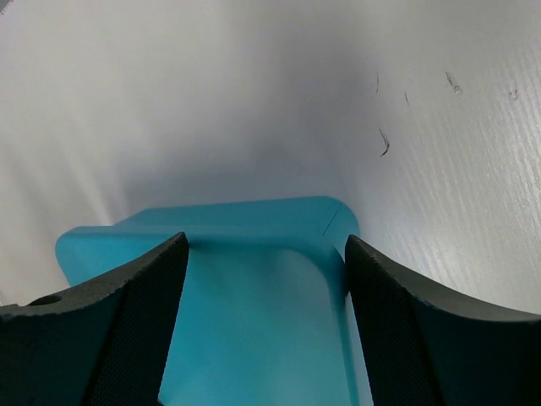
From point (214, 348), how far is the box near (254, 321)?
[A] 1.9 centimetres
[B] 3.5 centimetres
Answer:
B
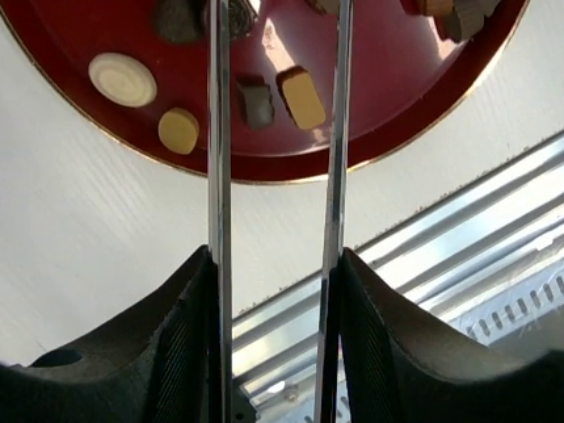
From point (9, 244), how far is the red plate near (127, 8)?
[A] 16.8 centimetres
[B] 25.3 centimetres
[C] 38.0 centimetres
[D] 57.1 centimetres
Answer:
A
